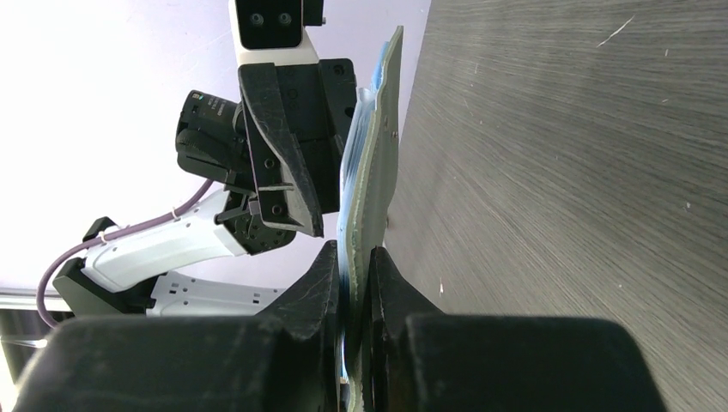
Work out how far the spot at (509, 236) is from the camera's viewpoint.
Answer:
30.0 centimeters
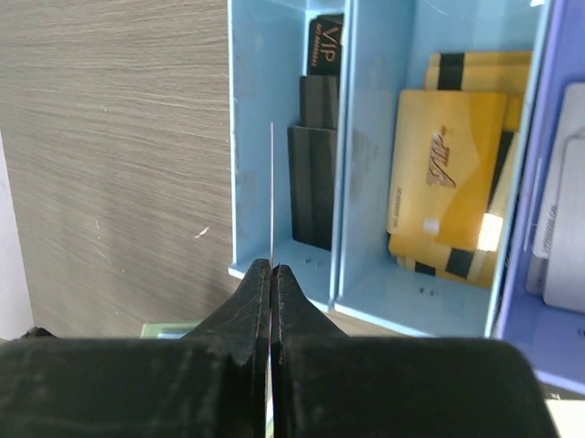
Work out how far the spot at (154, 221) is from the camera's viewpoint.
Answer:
41.0 centimeters
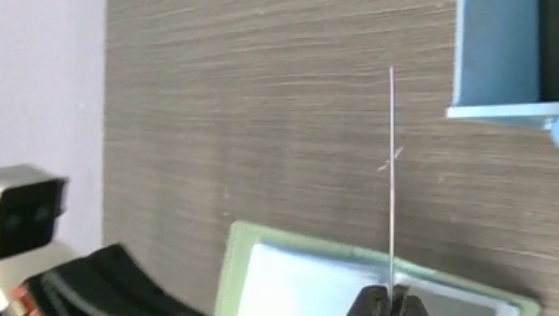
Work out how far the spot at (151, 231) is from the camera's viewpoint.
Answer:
64.1 centimeters
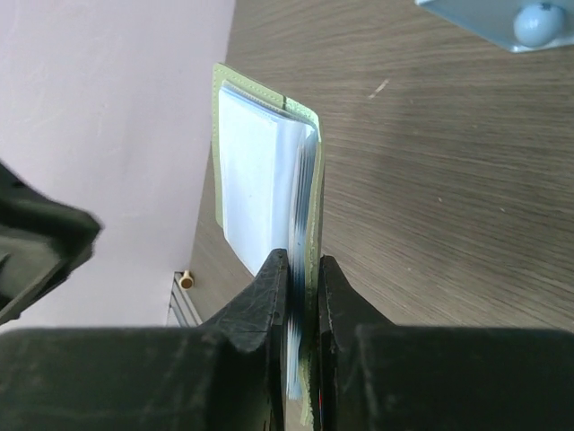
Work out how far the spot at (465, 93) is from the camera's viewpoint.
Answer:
23.7 centimeters
